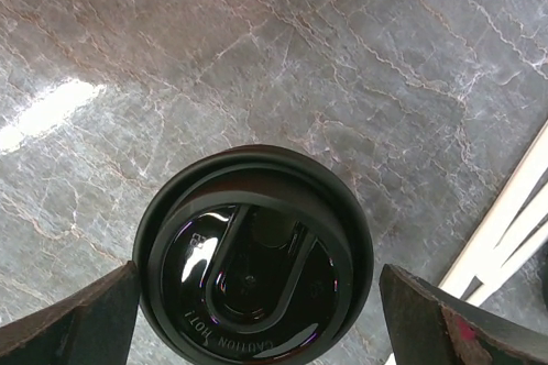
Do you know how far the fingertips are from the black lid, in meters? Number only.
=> 0.007
